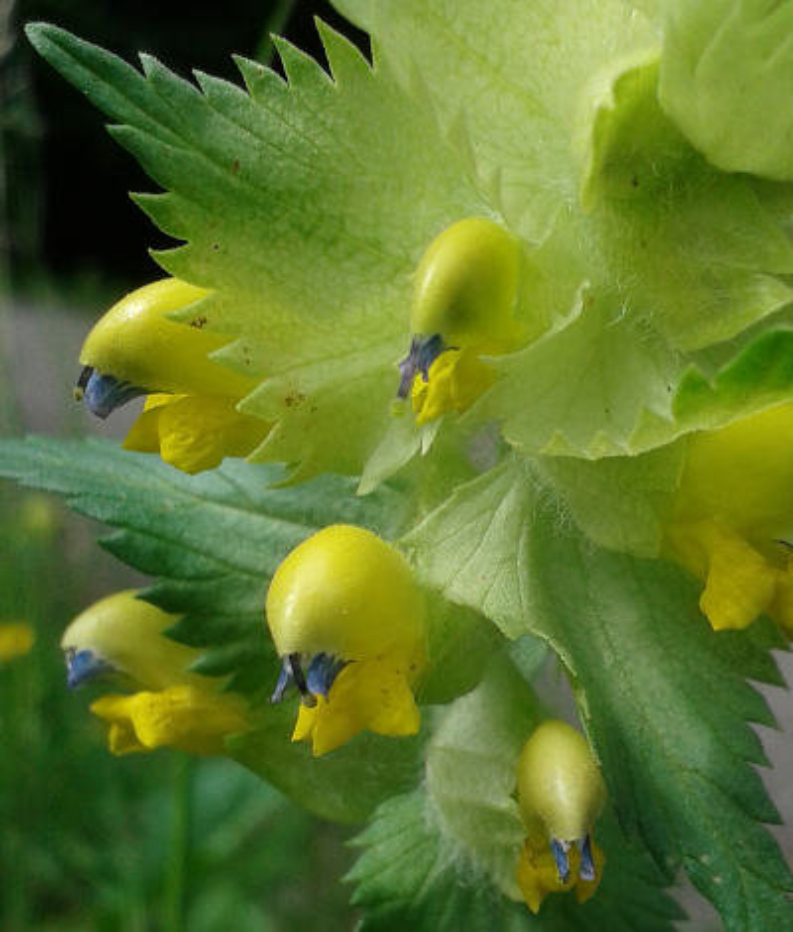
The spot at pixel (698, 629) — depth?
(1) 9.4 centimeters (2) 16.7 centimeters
1
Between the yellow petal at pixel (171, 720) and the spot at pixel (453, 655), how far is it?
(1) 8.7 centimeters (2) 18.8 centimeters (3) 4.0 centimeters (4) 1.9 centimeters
4
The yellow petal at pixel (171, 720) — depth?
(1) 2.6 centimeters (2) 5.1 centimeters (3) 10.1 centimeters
3
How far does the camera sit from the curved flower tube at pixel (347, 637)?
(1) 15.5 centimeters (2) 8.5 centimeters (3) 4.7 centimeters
2
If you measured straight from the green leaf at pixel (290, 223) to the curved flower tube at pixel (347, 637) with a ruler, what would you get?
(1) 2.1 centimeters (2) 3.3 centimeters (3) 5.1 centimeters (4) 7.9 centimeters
1
